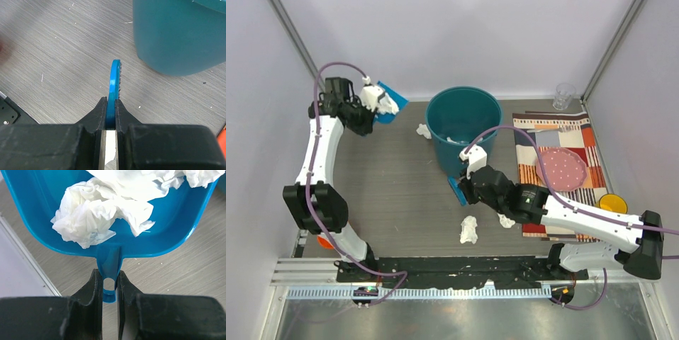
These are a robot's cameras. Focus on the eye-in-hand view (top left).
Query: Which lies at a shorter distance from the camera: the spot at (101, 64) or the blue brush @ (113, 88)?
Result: the blue brush @ (113, 88)
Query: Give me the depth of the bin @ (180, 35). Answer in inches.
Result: roughly 6.3 inches
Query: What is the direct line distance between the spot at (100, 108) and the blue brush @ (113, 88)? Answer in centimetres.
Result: roughly 4.5 centimetres
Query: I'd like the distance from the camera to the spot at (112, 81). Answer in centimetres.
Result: roughly 16.0 centimetres
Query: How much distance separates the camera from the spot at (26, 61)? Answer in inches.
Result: roughly 15.8 inches
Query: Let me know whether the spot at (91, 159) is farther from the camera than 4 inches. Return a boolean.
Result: false
